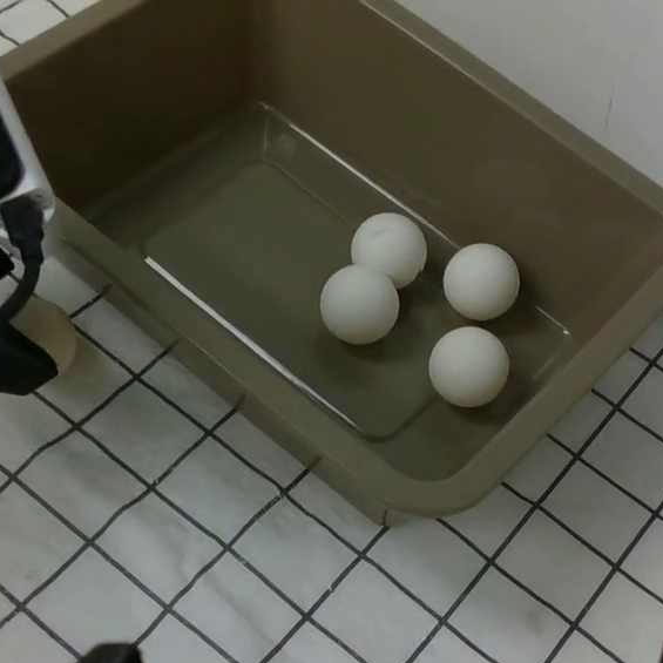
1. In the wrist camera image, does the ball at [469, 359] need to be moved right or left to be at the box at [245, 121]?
Left
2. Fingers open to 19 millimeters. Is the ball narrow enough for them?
No
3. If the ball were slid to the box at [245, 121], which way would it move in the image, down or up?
Up
